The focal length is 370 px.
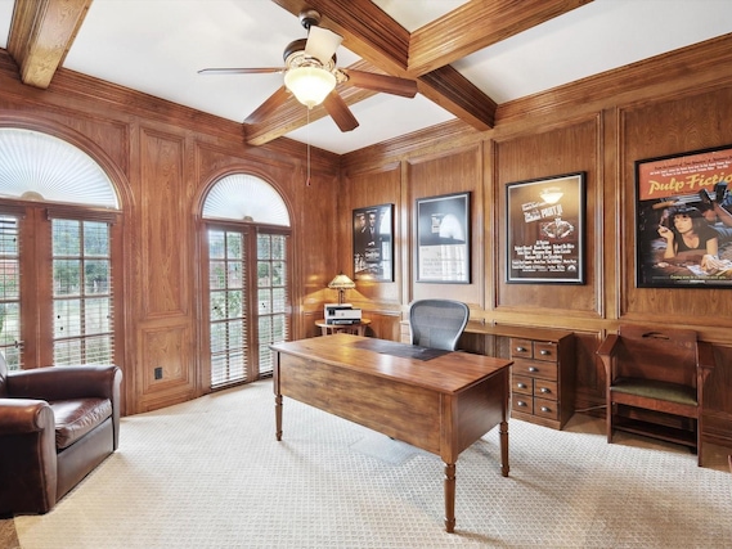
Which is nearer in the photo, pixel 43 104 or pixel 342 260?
pixel 43 104

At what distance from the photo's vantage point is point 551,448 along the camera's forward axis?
9.23 feet

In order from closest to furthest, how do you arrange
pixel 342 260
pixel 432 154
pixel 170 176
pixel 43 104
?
pixel 43 104
pixel 170 176
pixel 432 154
pixel 342 260

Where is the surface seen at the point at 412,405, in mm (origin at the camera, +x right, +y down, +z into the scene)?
(250, 717, 2026)

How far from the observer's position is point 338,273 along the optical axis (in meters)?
5.37

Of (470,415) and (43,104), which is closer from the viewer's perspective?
(470,415)

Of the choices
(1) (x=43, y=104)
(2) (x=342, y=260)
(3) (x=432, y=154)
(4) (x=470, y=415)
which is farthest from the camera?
(2) (x=342, y=260)

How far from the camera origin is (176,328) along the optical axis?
3714 millimetres

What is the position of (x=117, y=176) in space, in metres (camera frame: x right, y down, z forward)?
(-2.28, -0.90, 3.30)

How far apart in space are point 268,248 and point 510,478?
344 centimetres

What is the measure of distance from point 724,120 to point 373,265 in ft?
11.4

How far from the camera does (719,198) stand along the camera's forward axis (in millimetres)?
2797

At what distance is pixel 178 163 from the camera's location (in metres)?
3.72

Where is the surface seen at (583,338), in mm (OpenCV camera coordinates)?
(1961, 581, 3408)

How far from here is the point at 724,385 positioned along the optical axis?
2833mm

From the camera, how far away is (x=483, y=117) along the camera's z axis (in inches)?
142

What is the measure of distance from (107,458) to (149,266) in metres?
1.69

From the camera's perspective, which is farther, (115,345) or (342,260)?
(342,260)

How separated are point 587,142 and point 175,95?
3.80 metres

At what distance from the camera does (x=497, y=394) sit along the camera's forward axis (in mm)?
2295

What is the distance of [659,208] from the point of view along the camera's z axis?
119 inches

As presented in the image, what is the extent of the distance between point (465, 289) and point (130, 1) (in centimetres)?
368

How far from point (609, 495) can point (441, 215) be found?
2.92m
